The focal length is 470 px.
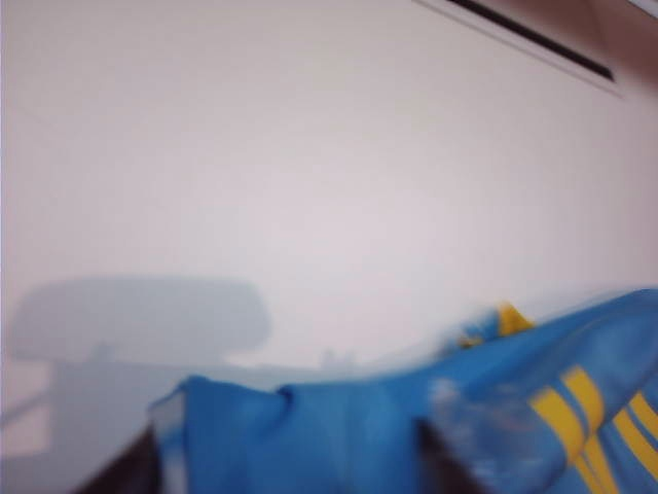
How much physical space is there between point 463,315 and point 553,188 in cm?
14.7

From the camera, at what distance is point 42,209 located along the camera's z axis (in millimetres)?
175

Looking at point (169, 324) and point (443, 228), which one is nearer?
point (169, 324)

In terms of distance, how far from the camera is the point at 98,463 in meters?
0.155

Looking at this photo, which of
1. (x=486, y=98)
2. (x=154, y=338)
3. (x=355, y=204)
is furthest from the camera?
(x=486, y=98)

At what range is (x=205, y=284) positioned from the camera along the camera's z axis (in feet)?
0.632

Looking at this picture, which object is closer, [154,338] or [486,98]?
[154,338]

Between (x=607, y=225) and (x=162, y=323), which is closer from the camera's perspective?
(x=162, y=323)

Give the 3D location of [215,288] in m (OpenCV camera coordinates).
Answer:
(-0.051, 0.017, 0.194)

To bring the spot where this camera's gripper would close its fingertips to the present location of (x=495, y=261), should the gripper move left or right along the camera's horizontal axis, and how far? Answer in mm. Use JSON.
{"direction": "right", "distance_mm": 104}

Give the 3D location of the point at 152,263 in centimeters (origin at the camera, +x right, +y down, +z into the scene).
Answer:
(-7.4, 0.6, 18.6)

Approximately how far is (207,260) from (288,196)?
0.054 meters

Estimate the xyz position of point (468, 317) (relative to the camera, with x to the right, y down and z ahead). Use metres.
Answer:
(0.072, 0.038, 0.257)

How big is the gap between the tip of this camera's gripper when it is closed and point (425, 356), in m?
0.149

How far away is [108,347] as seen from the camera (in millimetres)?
168

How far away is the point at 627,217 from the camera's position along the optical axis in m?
0.378

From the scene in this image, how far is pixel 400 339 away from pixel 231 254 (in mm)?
92

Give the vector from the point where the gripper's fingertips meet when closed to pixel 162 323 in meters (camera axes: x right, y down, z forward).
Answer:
(-0.058, -0.009, 0.084)

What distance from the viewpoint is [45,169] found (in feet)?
0.595

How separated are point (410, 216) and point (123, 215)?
0.148m

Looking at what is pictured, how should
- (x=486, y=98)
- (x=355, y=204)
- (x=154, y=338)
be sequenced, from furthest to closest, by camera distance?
(x=486, y=98)
(x=355, y=204)
(x=154, y=338)

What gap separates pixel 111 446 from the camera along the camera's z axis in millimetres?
158

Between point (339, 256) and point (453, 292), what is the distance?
72 millimetres

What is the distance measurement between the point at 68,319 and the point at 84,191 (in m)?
0.051

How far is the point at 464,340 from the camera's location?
25.0 cm

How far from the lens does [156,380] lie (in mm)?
171
